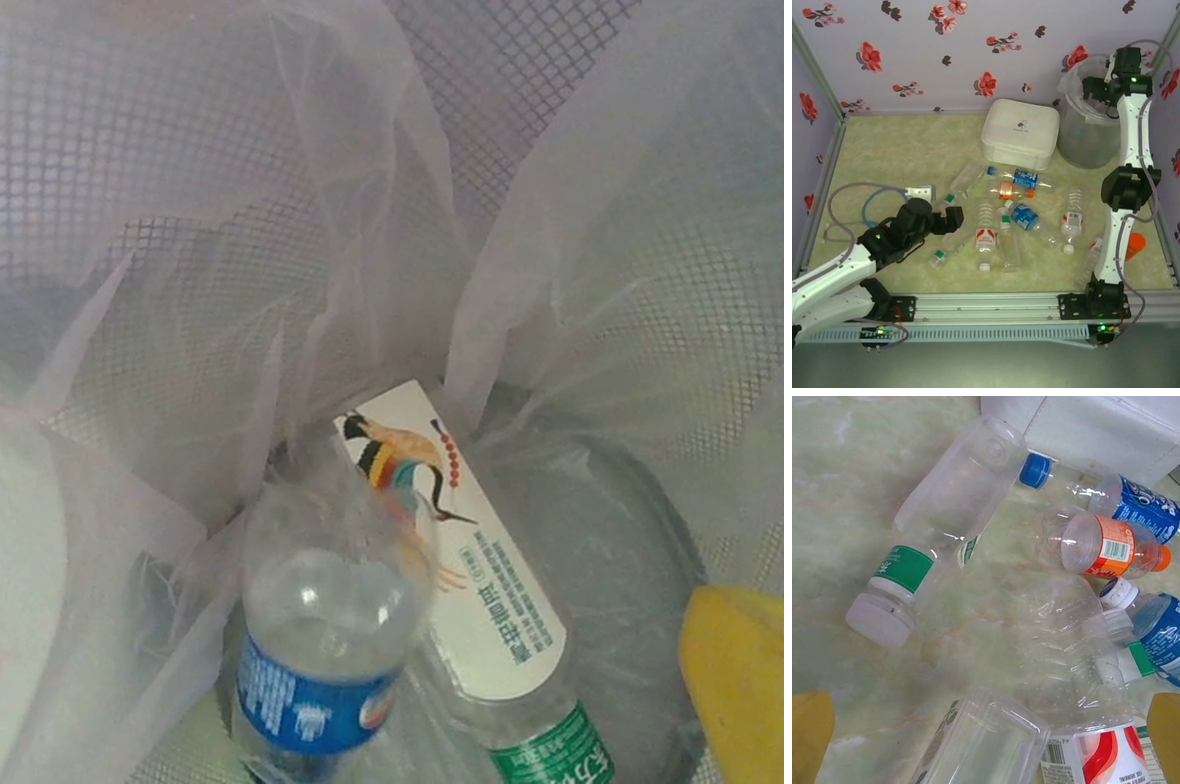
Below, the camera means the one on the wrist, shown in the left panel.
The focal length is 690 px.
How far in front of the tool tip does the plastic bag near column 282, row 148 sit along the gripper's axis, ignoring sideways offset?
~8.7 cm
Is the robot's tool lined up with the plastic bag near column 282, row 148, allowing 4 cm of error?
no
